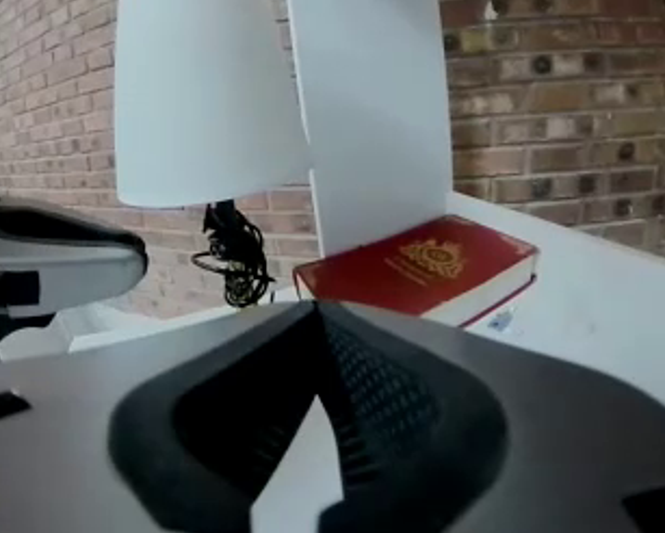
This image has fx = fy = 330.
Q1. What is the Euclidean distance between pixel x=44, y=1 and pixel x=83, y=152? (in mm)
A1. The distance is about 535 millimeters.

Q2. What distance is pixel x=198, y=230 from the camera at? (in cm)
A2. I'd say 82.8 centimeters.

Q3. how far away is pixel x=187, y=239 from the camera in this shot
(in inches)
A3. 33.6 inches, roughly.

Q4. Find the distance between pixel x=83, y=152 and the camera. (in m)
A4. About 0.823 meters.

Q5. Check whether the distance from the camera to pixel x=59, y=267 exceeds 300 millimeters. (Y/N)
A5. N.

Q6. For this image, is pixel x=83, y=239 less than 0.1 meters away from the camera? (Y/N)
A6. N.

